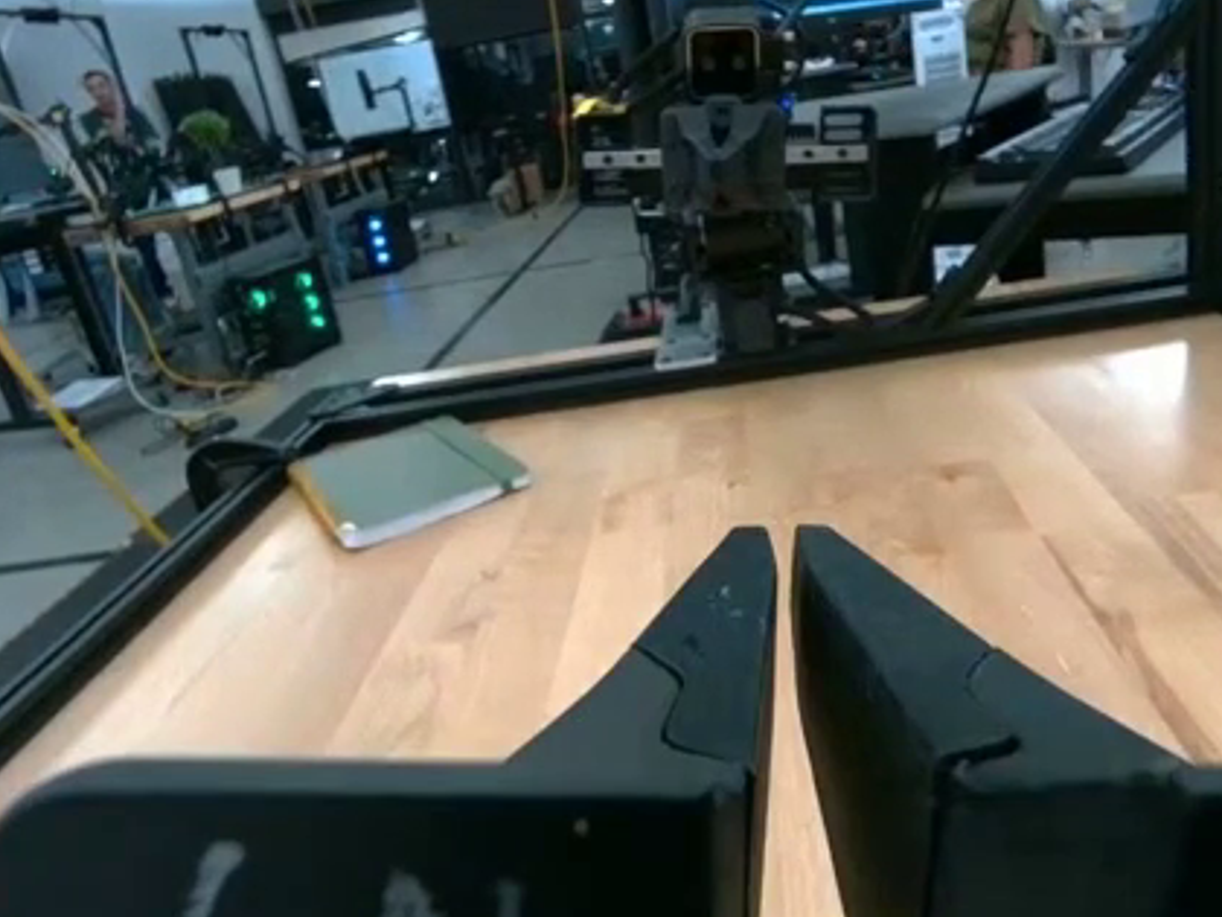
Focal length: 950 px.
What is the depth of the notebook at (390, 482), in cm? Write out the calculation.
Real span ≈ 13.0 cm
Endpoints: (312, 509), (495, 448)
Span in pixels = √((495 − 312)² + (509 − 448)²) = 193 px
Distance = focal length × real span / span in pixels = 950 × 13.0 / 193 = 64.0 cm
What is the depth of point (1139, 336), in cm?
70.9
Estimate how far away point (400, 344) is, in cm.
445.9
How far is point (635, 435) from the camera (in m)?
0.692
